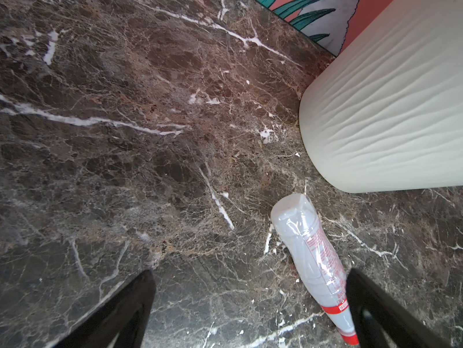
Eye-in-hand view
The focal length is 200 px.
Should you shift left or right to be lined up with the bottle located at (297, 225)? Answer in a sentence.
The answer is right.
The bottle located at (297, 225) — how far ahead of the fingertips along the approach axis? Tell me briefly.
Around 0.105 meters to go.
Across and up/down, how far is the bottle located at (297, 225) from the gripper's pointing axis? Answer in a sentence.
It's 0.054 meters right and 0.063 meters down.
